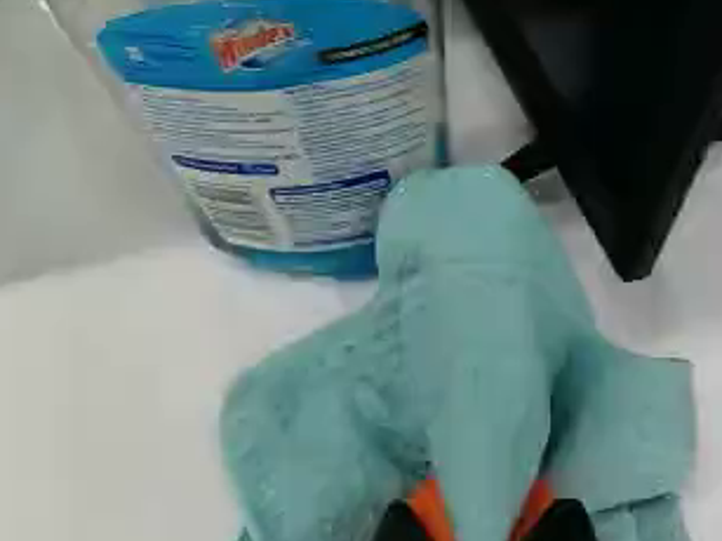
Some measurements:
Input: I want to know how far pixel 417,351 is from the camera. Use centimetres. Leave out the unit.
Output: 17.9
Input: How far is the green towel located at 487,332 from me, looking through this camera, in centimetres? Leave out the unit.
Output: 16.1
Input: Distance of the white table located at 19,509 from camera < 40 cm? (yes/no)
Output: Yes.
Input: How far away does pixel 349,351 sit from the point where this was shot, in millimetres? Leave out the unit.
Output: 212
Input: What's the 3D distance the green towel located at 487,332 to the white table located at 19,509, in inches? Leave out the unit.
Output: 7.6
